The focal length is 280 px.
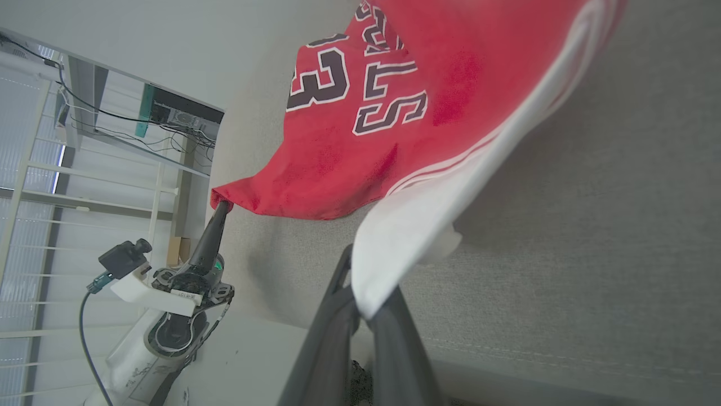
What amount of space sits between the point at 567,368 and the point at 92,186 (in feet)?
8.330

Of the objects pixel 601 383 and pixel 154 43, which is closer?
pixel 601 383

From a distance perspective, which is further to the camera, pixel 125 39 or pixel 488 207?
pixel 125 39

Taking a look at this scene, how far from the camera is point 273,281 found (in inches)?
14.51

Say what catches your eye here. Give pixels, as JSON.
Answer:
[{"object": "white rack", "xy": [34, 197]}]

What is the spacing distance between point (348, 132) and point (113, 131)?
168.8cm

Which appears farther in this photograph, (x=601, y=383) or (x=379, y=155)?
(x=379, y=155)

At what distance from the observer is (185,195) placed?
6.976ft

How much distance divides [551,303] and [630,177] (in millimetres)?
69

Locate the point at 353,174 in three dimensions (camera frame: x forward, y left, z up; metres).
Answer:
(0.223, 0.005, 0.041)

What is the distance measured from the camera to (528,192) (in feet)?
0.500

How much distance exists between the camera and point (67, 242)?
5.716 ft

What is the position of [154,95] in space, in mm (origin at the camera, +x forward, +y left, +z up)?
(1308, 985, 628)

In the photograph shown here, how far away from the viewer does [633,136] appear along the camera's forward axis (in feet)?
0.398

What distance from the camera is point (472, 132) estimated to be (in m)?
0.164

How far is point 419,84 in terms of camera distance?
0.199m

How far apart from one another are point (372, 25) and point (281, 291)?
0.978 feet

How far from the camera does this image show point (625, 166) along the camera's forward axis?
0.123 m
